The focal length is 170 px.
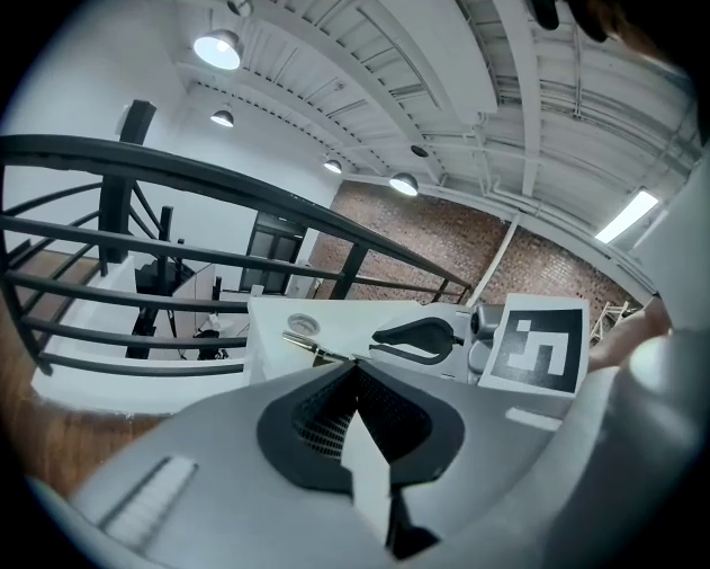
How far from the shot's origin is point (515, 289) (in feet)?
8.00

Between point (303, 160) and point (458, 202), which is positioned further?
point (303, 160)

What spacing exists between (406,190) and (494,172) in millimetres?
1770

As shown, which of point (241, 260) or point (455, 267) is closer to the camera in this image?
point (241, 260)

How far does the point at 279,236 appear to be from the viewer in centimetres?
613.2

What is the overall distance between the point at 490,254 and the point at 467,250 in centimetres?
46.2

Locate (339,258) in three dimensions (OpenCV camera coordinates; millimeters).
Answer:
(-549, -903, 5846)

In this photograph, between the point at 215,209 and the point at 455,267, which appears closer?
the point at 455,267

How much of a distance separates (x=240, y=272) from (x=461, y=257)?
688.2 cm

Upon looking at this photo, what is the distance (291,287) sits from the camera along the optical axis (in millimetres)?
7067

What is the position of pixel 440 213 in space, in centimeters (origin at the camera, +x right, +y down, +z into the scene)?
(198.3, -164.8, 351.5)

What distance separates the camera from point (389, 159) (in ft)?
13.52

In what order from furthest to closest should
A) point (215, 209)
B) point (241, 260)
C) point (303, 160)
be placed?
1. point (303, 160)
2. point (215, 209)
3. point (241, 260)

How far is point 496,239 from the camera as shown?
2689 millimetres

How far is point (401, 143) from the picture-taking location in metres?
3.01

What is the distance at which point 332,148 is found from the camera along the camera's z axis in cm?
492.0

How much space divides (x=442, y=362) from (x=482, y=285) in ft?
11.48

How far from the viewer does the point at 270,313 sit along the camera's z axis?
0.31m

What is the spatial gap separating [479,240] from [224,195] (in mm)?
3918

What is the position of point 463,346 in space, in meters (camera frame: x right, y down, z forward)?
(0.100, 0.058, 0.137)

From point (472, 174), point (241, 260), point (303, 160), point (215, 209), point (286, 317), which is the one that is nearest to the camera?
point (286, 317)

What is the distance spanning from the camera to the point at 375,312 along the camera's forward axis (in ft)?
1.79

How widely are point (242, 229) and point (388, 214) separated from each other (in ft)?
15.29
